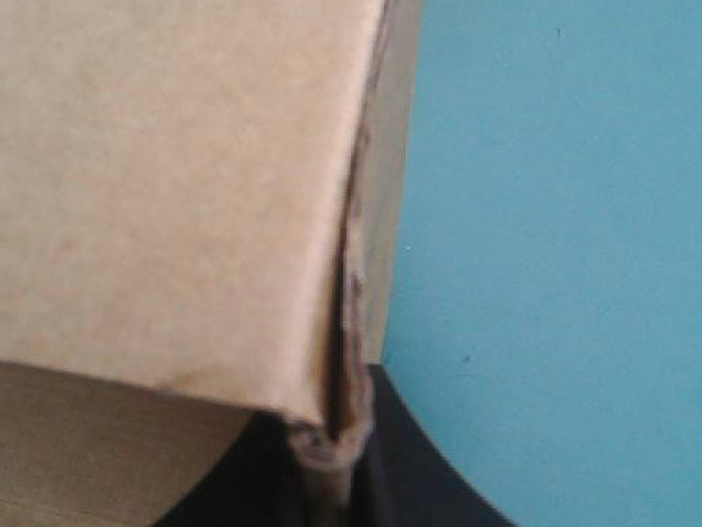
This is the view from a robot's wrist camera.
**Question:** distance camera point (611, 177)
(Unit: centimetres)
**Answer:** 33.4 centimetres

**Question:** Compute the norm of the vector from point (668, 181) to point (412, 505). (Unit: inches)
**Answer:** 11.9 inches

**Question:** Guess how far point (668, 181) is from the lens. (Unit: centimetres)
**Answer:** 33.3 centimetres

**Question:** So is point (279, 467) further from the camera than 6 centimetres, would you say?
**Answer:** Yes

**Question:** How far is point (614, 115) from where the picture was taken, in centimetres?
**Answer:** 33.8 centimetres

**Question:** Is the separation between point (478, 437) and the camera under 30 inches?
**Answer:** Yes

